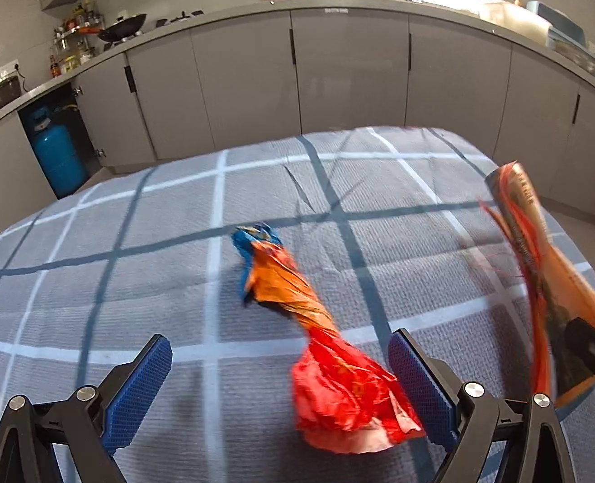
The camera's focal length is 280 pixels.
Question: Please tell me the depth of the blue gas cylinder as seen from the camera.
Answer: 110.1cm

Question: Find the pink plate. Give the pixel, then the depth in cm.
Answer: not in view

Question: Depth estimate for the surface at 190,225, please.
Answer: 23.5cm

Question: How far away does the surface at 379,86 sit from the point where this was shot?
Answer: 90.7cm

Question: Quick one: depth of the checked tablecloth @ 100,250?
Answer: 22.4cm

